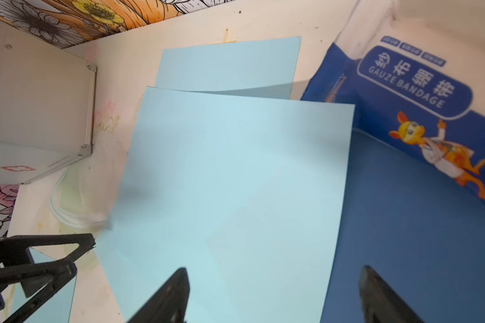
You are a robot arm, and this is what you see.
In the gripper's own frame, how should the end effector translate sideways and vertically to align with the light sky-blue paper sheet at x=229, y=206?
4.5 cm left, then 5.8 cm down
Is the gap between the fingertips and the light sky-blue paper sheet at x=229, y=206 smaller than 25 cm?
Yep
